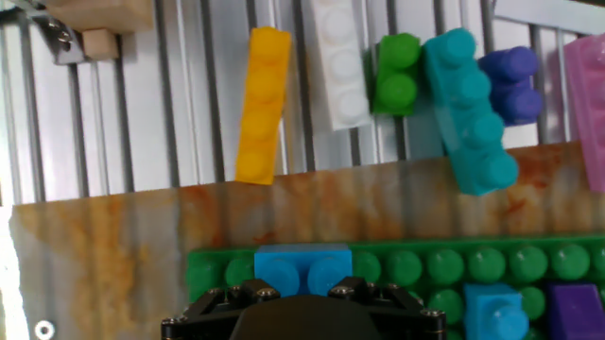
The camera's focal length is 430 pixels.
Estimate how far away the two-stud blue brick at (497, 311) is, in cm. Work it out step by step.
True size ≈ 4.4 cm
Opposite edges: (466, 311), (524, 311)
Size in pixels = 524 - 466 = 58 px
Depth = focal length × true size / size in pixels = 430 × 4.4 / 58 = 32.6 cm
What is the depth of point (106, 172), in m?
0.381
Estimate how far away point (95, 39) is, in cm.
35.6
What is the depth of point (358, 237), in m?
0.375
